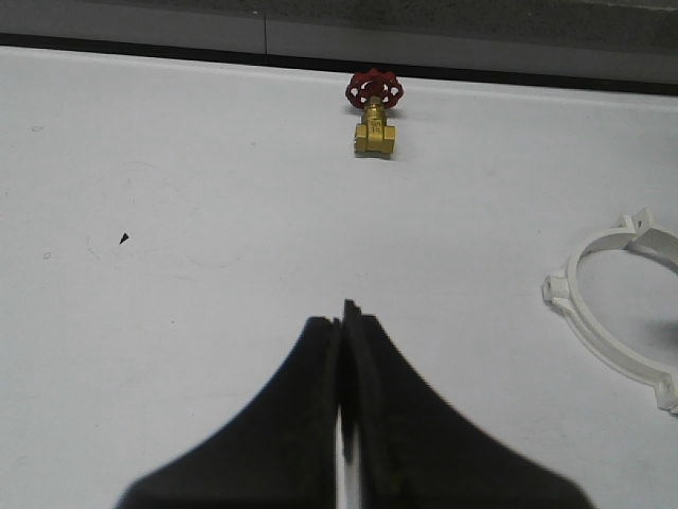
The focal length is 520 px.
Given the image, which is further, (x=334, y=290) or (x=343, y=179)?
(x=343, y=179)

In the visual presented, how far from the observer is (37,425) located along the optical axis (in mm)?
297

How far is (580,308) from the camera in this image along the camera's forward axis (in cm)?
35.5

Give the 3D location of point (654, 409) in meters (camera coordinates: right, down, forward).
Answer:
(0.198, 0.113, 0.330)

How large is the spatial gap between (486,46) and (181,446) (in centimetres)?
43.9

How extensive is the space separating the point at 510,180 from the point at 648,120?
18.4 centimetres

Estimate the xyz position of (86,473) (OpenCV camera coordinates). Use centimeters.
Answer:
(-13.8, 13.1, 28.4)

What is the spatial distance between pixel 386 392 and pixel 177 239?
334 millimetres

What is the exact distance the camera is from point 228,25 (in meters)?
0.50

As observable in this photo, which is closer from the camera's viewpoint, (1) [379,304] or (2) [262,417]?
(2) [262,417]

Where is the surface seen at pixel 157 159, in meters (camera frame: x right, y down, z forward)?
(-0.152, -0.059, 0.435)

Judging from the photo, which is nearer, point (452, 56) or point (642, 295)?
point (642, 295)

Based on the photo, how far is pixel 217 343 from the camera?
0.34 metres

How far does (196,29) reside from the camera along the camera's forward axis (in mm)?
508

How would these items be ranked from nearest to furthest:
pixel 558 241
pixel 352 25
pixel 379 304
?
1. pixel 379 304
2. pixel 558 241
3. pixel 352 25

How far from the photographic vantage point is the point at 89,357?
0.32 meters

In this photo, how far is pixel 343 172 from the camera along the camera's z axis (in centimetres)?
44.4

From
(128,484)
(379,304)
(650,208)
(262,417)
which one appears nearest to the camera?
(262,417)

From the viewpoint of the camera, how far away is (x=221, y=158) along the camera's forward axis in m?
0.44

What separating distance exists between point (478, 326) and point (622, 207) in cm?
18.6

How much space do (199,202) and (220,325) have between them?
112mm

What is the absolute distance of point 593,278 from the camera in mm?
393

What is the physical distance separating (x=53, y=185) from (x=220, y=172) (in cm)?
12.7
